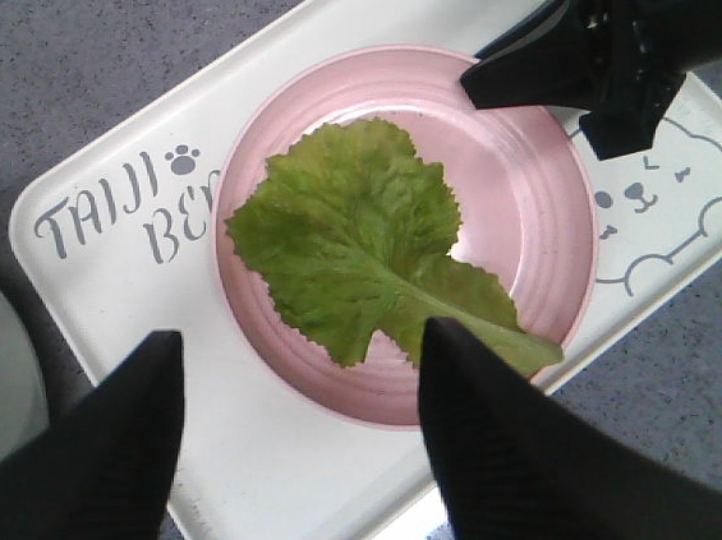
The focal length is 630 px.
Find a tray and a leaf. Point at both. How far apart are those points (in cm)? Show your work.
Tray: pixel (110, 230), depth ≈ 37.8 cm
Leaf: pixel (352, 221), depth ≈ 34.7 cm
Offset in the image plane ≈ 14.1 cm
Depth offset = 37.8 - 34.7 = 3.1 cm
Total distance = √(offset in the image plane² + depth offset²) = √(14.1² + 3.1²) = 14.4 cm
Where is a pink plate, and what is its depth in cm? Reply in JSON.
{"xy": [515, 176], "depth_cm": 36.9}
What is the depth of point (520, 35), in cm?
31.6
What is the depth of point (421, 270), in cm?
33.8
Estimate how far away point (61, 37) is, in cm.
42.4
